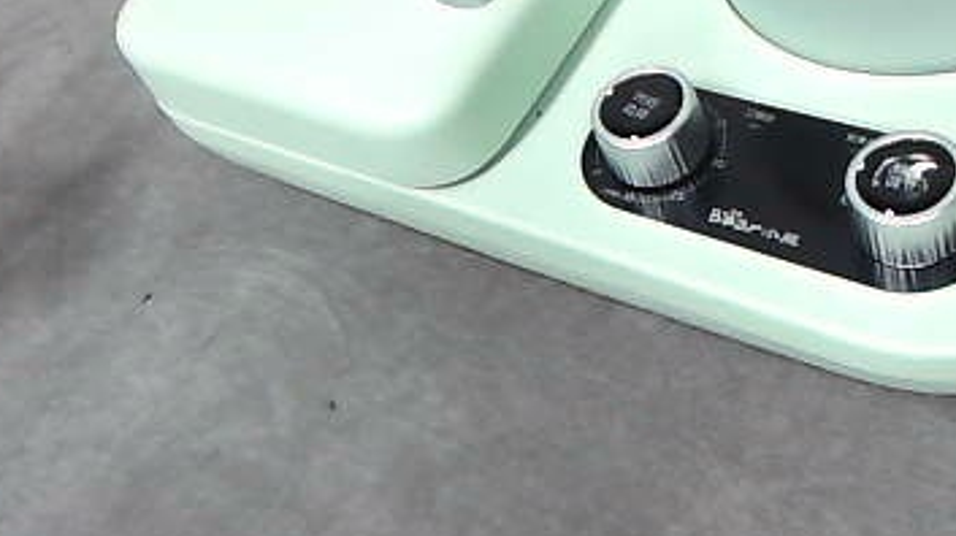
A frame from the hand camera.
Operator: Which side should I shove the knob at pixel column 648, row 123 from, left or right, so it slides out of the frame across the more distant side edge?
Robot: right
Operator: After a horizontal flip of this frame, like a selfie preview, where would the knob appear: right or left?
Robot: left
